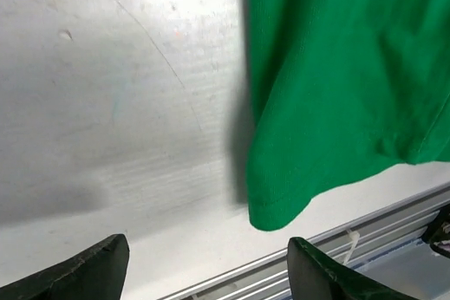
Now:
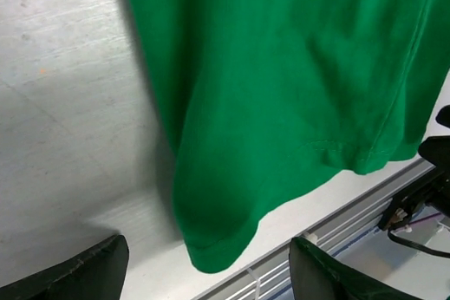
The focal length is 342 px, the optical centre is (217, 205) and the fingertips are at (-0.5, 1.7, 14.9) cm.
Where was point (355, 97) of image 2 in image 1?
[415, 88]
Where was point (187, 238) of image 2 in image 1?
[251, 195]
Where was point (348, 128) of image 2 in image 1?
[405, 118]
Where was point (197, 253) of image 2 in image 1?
[258, 209]
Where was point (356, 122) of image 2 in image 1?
[413, 112]
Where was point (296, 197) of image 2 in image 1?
[348, 183]
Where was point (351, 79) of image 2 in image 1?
[412, 71]
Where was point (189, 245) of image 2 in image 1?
[253, 202]
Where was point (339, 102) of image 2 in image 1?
[399, 92]
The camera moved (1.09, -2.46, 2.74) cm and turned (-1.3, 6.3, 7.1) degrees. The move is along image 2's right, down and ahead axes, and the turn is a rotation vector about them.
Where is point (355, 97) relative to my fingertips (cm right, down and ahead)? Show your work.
Same point in image 1: (415, 88)
Lens distortion: small
With the camera's turn undone = (415, 88) rotated by (1.3, -6.3, -7.1) degrees = (354, 65)
Shift in y = 65 − 97 = -32 px
Pixels from centre = 65 − 205 = -140 px
Depth = (focal length × move down − pixels from centre × move ahead) / shift = (342 × (-2.46) − (-140) × 2.74) / (-32) = (-841.32 − (-383.6)) / (-32) = -457.72 / (-32) = 14.3 cm
Right of the camera = (x − centre x) × depth / focal length = (355 − 217) × 14.3 / 342 = 5.8 cm
Down from the camera = (y − centre y) × depth / focal length = (97 − 205) × 14.3 / 342 = -4.5 cm
From the fingertips = (right, down, depth) − fingertips = (5.8, -4.5, 14.3) − (-0.5, 1.7, 14.9) = (6.3, -6.2, -0.6) cm
Between the fingers? no
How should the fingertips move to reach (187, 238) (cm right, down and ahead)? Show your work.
Same point in image 1: (251, 195)
Lens distortion: small
With the camera's turn undone = (251, 195) rotated by (1.3, -6.3, -7.1) degrees = (211, 186)
Shift in y = 186 − 238 = -52 px
Pixels from centre = 186 − 205 = -19 px
Depth = (focal length × move down − pixels from centre × move ahead) / shift = (342 × (-2.46) − (-19) × 2.74) / (-52) = (-841.32 − (-52.06)) / (-52) = -789.26 / (-52) = 15.2 cm
Right of the camera = (x − centre x) × depth / focal length = (187 − 217) × 15.2 / 342 = -1.3 cm
Down from the camera = (y − centre y) × depth / focal length = (238 − 205) × 15.2 / 342 = 1.5 cm
From the fingertips = (right, down, depth) − fingertips = (-1.3, 1.5, 15.2) − (-0.5, 1.7, 14.9) = (-0.8, -0.2, 0.3) cm
Between the fingers? yes
